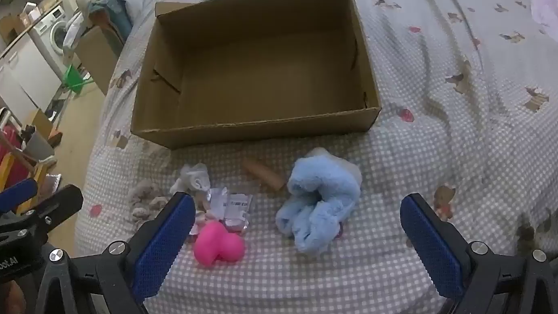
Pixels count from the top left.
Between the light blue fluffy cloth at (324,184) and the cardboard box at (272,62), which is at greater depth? the cardboard box
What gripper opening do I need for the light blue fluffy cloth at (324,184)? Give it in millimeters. 61 millimeters
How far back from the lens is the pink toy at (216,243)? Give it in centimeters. 21.1 centimeters
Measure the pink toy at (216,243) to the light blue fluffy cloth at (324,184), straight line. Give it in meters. 0.119 meters
